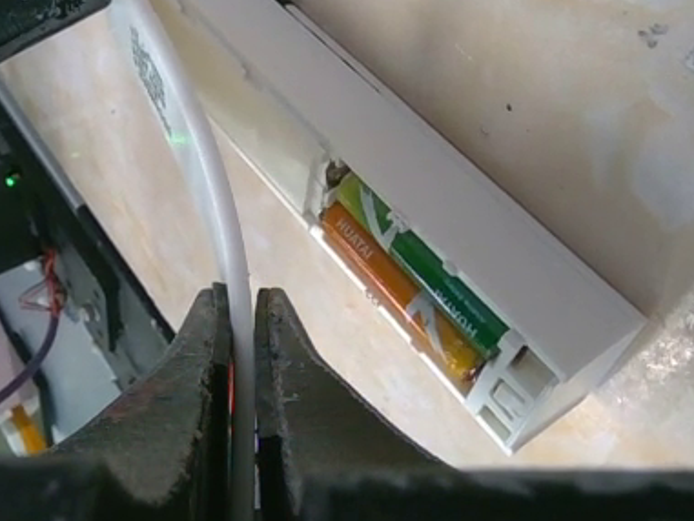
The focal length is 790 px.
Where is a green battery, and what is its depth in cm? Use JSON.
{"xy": [467, 310], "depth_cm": 13.4}
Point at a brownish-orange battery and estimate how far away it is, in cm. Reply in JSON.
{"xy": [398, 292], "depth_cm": 14.5}
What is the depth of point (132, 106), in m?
0.30
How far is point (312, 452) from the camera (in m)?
0.07
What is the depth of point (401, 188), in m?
0.14
